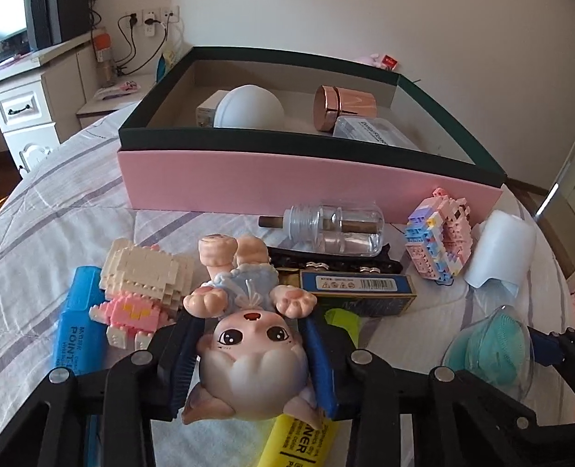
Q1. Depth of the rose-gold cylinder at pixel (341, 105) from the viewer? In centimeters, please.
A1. 23.4 cm

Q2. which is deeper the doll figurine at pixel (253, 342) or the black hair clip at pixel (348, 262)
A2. the black hair clip

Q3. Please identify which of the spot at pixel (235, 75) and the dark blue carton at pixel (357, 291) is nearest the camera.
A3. the dark blue carton at pixel (357, 291)

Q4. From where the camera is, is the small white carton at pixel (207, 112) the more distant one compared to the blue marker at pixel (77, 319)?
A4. yes

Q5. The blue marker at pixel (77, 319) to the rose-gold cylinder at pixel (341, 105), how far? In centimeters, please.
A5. 25.0 cm

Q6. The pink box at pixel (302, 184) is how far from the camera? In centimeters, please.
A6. 16.6 cm

